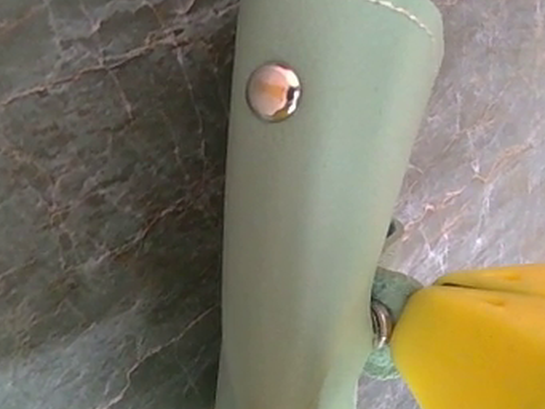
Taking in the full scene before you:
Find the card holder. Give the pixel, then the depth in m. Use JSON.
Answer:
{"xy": [317, 210], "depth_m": 0.078}

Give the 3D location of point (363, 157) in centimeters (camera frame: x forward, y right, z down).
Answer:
(8.0, 1.1, -0.6)

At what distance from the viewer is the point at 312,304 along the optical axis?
8.0 cm

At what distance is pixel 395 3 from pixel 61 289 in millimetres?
67

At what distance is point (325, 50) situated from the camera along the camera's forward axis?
0.074 m

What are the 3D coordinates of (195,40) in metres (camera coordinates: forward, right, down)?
(0.105, -0.013, -0.027)

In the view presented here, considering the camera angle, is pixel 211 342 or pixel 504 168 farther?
pixel 504 168

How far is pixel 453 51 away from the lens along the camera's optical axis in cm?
16.3

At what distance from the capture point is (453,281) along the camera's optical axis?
0.118 meters

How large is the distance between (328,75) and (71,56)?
39mm

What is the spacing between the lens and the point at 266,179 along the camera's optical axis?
77mm

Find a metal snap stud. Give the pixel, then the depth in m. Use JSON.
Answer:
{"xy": [270, 91], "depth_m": 0.074}

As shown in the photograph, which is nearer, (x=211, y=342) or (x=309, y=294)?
(x=309, y=294)

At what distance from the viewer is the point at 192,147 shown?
0.111 meters

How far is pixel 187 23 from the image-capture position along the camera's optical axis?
0.102 metres

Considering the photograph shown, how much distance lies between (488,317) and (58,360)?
0.235ft

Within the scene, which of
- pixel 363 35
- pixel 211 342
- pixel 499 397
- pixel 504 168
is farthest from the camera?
pixel 504 168

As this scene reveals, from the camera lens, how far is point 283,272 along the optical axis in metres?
0.078
